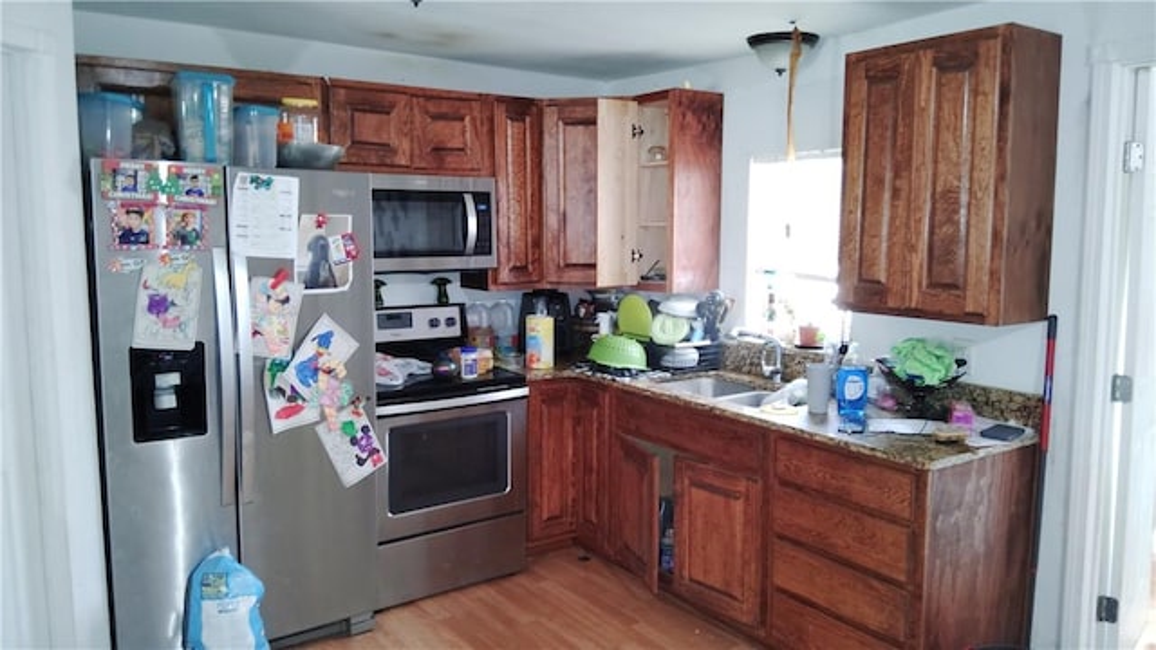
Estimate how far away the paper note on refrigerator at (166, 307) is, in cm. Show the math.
Endpoints: (169, 252), (161, 350)
Actual span ≈ 30.5 cm
Span in the image = √((169 − 161)² + (350 − 252)²) = 98 px
Focal length ≈ 850 px
Depth = focal length × actual span ÷ span in the image = 850 × 30.5 ÷ 98 = 264.5 cm
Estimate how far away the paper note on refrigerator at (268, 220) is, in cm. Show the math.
Endpoints: (264, 173), (264, 258)
Actual span ≈ 28.0 cm
Span in the image = 258 − 173 = 85 px
Depth = focal length × actual span ÷ span in the image = 850 × 28.0 ÷ 85 = 280.0 cm
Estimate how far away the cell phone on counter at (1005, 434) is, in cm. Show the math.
Endpoints: (982, 430), (1023, 435)
Actual span ≈ 13.2 cm
Span in the image = √((1023 − 982)² + (435 − 430)²) = 41 px
Depth = focal length × actual span ÷ span in the image = 850 × 13.2 ÷ 41 = 273.7 cm
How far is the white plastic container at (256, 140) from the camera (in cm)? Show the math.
Endpoints: (255, 104), (255, 168)
Actual span ≈ 21.8 cm
Span in the image = 168 − 104 = 64 px
Depth = focal length × actual span ÷ span in the image = 850 × 21.8 ÷ 64 = 289.5 cm
